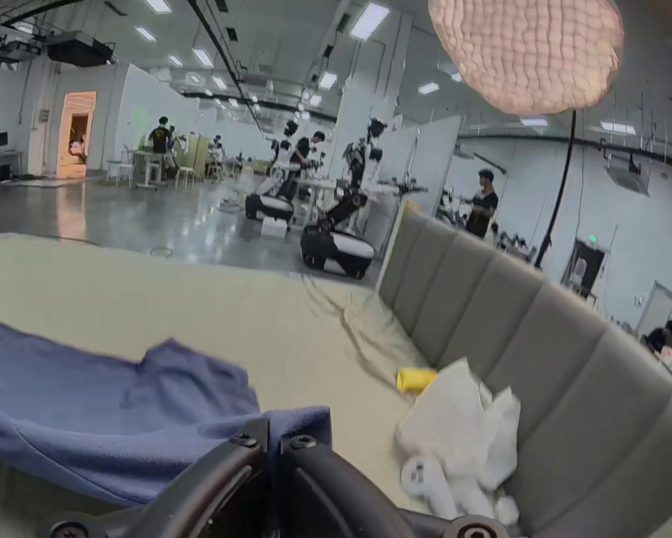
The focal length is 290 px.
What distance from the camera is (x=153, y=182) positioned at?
16.014 feet

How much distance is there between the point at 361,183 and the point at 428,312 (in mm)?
1880

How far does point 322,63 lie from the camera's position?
224.07 inches

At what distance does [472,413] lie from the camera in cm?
42.1

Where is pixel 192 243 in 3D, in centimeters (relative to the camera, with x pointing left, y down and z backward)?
(136.7, -27.3, -249.8)

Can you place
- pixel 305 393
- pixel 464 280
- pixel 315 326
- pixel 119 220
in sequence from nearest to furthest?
pixel 305 393 → pixel 464 280 → pixel 315 326 → pixel 119 220

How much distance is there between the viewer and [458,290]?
67.9 cm

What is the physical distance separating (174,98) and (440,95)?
21.199 feet

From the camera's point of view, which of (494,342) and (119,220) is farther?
(119,220)

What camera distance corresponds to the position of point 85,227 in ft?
7.30

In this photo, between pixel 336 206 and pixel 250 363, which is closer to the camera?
pixel 250 363

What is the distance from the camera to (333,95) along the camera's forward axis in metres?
6.18

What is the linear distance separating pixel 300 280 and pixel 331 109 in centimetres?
659.0

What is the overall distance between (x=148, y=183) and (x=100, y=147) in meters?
1.88

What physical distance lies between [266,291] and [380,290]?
0.45 metres

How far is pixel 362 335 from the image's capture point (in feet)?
2.48

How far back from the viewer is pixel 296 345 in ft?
2.11

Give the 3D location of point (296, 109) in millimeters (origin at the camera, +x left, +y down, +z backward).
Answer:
(769, -3797, -6127)

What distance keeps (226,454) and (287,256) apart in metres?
2.76

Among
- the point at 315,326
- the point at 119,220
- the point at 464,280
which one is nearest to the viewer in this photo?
the point at 464,280

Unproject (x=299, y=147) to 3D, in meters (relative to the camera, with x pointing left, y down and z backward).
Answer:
(0.452, -1.711, -3.800)

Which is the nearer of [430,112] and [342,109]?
[342,109]

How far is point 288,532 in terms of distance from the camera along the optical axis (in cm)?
6.8
